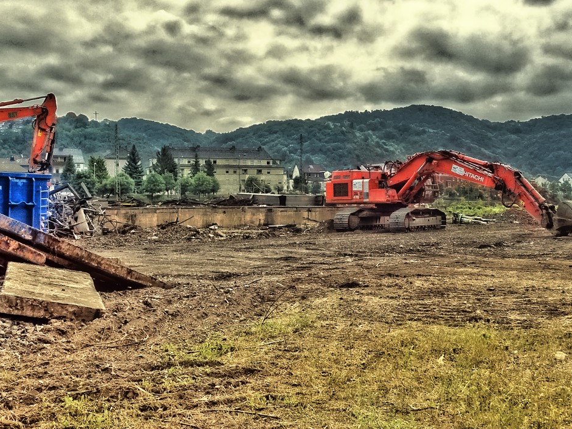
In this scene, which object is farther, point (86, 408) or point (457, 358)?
point (457, 358)

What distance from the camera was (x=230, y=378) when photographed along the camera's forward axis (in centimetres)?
461

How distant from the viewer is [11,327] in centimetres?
569

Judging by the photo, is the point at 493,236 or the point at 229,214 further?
the point at 229,214

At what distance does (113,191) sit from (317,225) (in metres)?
44.3

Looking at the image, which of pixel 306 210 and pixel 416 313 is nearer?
pixel 416 313

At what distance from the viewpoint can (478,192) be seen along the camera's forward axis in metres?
43.2

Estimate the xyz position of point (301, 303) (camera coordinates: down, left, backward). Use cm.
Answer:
(122, -21, -807)

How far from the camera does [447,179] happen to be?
2636 centimetres

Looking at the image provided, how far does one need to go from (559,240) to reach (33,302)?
658 inches

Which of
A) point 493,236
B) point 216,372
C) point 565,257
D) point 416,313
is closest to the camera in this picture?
point 216,372

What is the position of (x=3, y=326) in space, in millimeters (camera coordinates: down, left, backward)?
(1078, 2736, -5688)

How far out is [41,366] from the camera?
15.7 feet

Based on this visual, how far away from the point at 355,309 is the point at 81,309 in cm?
336

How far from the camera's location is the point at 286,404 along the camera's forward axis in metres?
4.04

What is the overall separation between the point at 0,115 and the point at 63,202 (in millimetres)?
4242

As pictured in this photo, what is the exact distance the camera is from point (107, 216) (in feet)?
78.8

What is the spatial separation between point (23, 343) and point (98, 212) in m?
18.6

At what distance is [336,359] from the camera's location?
515 cm

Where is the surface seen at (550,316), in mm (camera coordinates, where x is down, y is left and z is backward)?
(1226, -3175, -7024)

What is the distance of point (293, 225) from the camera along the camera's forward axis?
88.7 ft

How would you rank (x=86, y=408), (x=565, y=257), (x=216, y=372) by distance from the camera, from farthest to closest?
(x=565, y=257)
(x=216, y=372)
(x=86, y=408)

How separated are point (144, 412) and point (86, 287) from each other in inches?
149
